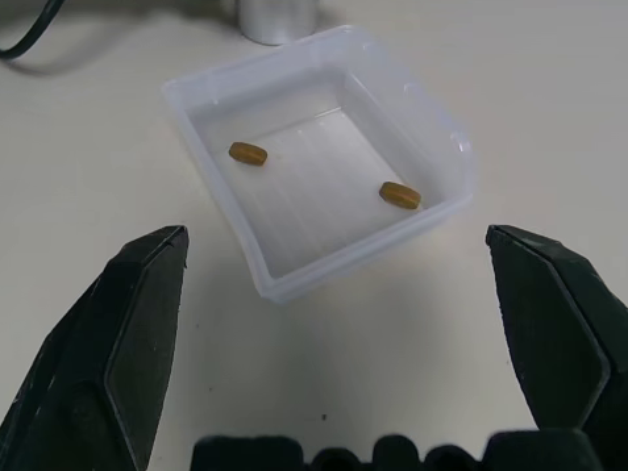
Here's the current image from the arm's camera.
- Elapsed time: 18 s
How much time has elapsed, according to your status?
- 18 seconds have elapsed.
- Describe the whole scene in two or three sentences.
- A translucent, shallow plastic container rests on an off-white surface, with two small brown oblong pieces inside it. Behind it are the base of a silvery cylindrical object and part of a black cable. My dark gripper fingers come in from the left and right edges of the view.
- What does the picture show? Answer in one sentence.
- A clear plastic tray holding two small brown, ridged oblong pieces sits on a pale surface between two dark gripper fingers.
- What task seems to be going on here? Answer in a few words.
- Perhaps picking or placing small brown pieces.
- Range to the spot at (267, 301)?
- 22.0cm
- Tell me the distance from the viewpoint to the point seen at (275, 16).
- 28.6cm
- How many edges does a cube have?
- A cube has twelve edges.
